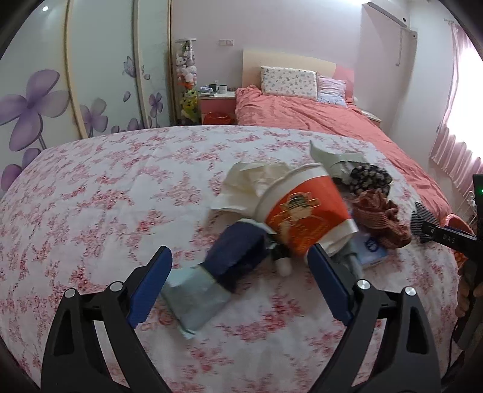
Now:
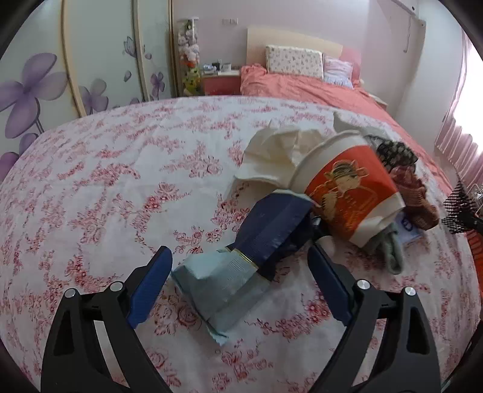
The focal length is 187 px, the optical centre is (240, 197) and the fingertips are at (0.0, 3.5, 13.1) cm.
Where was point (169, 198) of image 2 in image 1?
[157, 223]
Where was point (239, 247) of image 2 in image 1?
[204, 265]
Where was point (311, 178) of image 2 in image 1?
[270, 208]
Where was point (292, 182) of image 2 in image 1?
[256, 212]
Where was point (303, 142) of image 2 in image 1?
[269, 176]
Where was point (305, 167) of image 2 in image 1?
[266, 199]
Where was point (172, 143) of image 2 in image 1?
[162, 173]
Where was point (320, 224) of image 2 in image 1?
[276, 248]
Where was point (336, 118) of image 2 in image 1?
[312, 146]
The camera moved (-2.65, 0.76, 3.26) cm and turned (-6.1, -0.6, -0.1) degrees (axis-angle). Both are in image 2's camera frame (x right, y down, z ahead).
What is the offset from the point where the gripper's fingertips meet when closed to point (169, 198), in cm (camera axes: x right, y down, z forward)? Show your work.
In image 1: (157, 223)
Lens distortion: small
Corrected for the turn = (157, 223) rotated by (6.1, 0.6, 0.1) degrees = (160, 203)
Disparity in x = 160 - 169 = -9 px, too small to triangulate
Depth ≈ 17.2 cm
Right of the camera ≈ -6.9 cm
Down from the camera ≈ 0.1 cm
Offset = (right, down, depth) - fingertips = (-6.9, 0.1, 17.2) - (0.0, 3.5, 13.1) = (-6.9, -3.4, 4.1) cm
Between the fingers? no
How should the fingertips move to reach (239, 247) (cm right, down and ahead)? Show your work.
In image 1: (204, 265)
Lens distortion: too large to triangulate
Depth ≈ 10.7 cm
Right of the camera = (x - centre x) * depth / focal length = (239 - 240) * 10.7 / 187 = -0.1 cm
Down from the camera = (y - centre y) * depth / focal length = (247 - 197) * 10.7 / 187 = 2.9 cm
Offset = (right, down, depth) - fingertips = (-0.1, 2.9, 10.7) - (0.0, 3.5, 13.1) = (-0.1, -0.6, -2.4) cm
Between the fingers? maybe
